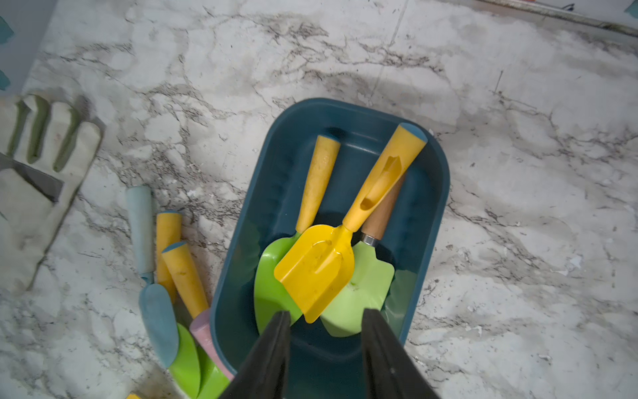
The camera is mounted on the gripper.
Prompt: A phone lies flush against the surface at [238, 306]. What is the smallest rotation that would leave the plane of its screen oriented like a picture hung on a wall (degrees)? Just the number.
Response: 14

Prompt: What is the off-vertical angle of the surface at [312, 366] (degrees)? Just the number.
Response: 8

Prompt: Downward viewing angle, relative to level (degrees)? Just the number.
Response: 80

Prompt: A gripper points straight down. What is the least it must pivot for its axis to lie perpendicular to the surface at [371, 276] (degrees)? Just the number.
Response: 5

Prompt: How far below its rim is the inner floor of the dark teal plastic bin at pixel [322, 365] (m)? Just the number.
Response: 0.062

